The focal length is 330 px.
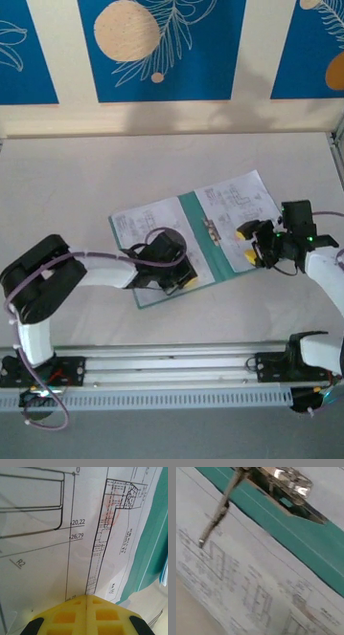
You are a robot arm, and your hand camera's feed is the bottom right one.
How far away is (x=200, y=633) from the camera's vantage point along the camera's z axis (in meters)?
0.52

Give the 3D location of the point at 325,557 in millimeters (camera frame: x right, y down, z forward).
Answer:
(42, 4, 205)

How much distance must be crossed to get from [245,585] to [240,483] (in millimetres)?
109

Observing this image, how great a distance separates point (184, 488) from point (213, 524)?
5.2 centimetres

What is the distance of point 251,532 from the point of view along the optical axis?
10.26 inches

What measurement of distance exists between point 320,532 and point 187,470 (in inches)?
5.92

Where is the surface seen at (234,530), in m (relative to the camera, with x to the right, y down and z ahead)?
(-0.021, -0.017, 0.280)

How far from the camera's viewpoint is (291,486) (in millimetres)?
198

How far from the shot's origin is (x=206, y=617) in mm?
460

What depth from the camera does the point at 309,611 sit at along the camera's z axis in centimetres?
25.0

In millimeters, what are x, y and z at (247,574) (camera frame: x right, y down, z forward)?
(-11, 22, 301)

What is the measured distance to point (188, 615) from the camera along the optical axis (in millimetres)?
526

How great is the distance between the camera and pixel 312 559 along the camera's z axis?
21.7 cm

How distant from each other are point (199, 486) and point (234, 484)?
0.195 ft

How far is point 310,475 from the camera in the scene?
182 mm

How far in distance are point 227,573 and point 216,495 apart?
0.288 feet

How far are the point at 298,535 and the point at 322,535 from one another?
2.3cm

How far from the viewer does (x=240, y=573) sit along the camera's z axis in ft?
1.02
